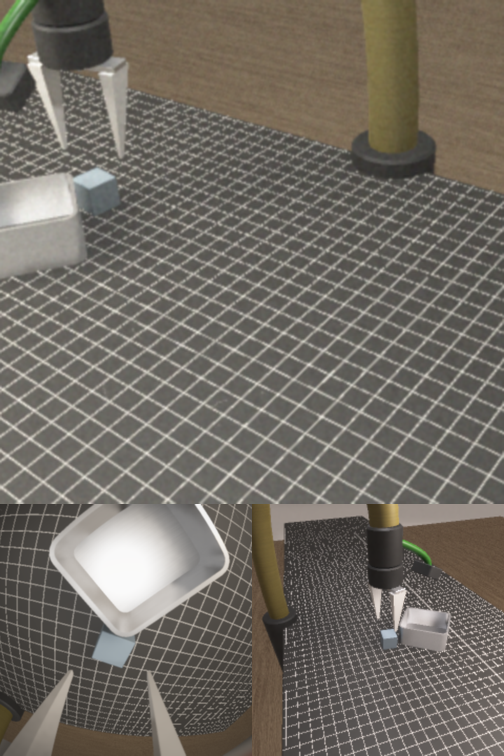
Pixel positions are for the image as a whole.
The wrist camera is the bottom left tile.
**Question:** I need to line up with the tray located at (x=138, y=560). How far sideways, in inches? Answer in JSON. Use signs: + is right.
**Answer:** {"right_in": 1.0}

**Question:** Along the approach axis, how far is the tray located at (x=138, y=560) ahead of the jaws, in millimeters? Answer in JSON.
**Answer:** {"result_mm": 55}

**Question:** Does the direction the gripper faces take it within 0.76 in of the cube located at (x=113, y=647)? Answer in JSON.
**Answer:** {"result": true}

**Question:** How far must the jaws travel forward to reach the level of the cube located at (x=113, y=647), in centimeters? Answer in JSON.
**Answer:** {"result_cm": 2.6}

